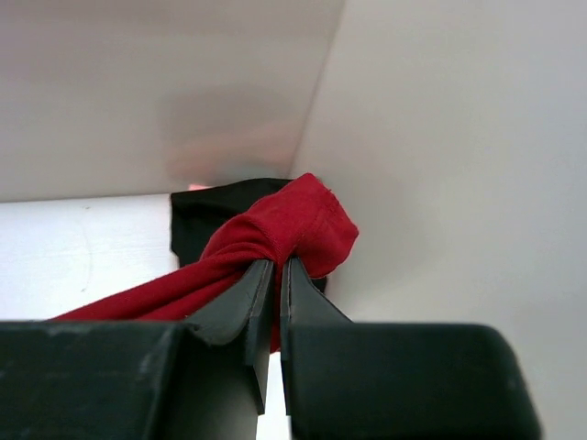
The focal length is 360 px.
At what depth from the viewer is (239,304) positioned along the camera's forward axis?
92 millimetres

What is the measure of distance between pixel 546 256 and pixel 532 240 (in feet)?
0.047

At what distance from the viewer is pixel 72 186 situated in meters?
0.592

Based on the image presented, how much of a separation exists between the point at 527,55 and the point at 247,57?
0.373m

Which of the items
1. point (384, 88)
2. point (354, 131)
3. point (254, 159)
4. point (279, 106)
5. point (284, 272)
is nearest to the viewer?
point (284, 272)

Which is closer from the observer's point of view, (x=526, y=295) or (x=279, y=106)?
(x=526, y=295)

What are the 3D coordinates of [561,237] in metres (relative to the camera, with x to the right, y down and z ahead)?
(0.189, 0.009, 0.251)

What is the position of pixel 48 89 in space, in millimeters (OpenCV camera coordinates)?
(-319, -177, 460)

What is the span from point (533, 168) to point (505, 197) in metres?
0.031

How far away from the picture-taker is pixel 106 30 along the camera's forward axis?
0.429 meters

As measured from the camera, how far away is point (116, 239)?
60.6 cm

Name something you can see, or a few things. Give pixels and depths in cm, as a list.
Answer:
- black shirt (207, 215): 56.8 cm

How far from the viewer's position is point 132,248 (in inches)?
23.73

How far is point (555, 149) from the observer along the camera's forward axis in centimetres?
24.4

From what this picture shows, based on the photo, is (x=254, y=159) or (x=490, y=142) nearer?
(x=490, y=142)

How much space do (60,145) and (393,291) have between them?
0.515 meters

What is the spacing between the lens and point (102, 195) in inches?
24.78

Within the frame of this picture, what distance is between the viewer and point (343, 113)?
0.499m
